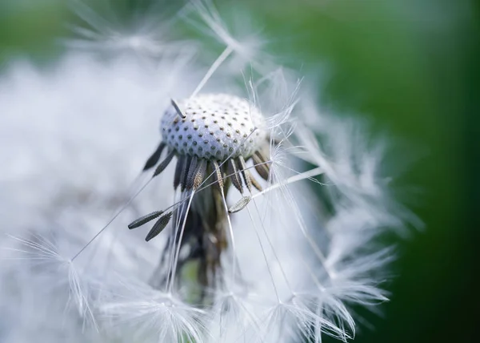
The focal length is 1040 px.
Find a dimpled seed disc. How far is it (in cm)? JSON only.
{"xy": [214, 127], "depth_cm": 10.4}
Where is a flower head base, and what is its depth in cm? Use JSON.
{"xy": [199, 159], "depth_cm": 10.5}
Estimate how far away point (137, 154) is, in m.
0.14
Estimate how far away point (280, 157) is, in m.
0.11
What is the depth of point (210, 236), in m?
0.11
